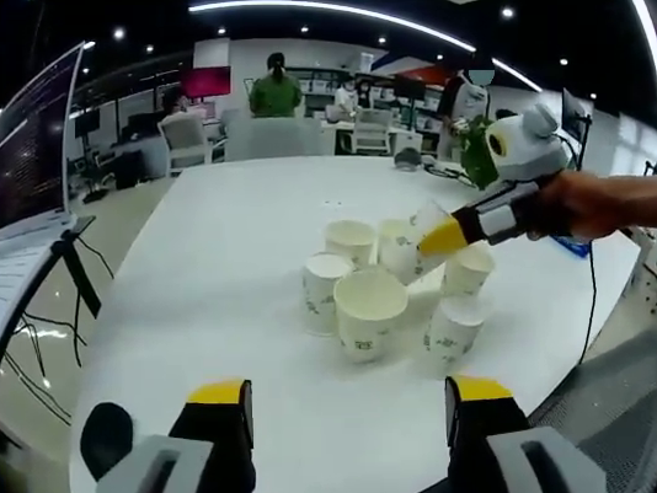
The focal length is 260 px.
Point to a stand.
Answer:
[23, 150]

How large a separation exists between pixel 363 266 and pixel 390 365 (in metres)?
0.141

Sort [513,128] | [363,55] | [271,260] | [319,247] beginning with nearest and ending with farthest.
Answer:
[513,128]
[271,260]
[319,247]
[363,55]

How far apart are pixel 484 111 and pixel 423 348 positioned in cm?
179.1

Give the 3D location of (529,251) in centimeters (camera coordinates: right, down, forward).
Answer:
(51.1, 0.5, 52.2)

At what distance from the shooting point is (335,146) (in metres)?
3.118

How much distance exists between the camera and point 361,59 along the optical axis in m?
4.103

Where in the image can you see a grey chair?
(636, 390)

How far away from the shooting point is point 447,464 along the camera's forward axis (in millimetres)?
163

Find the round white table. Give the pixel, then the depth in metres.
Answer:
(230, 273), 0.414 metres

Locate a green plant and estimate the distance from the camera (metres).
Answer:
(475, 153), 0.739 metres

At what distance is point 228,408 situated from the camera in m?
0.075

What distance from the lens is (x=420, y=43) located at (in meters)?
3.716

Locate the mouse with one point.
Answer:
(106, 430)

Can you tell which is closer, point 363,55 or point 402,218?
point 402,218

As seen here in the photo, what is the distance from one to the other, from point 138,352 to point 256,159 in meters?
1.042

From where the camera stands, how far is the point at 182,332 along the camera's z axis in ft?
0.988

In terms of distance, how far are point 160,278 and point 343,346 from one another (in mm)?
344

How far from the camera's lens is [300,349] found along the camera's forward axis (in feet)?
0.959

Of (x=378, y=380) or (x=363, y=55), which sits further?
(x=363, y=55)

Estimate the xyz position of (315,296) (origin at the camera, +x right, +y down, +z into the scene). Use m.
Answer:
(-0.015, 0.056, 0.286)

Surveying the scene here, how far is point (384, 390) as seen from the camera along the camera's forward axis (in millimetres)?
245
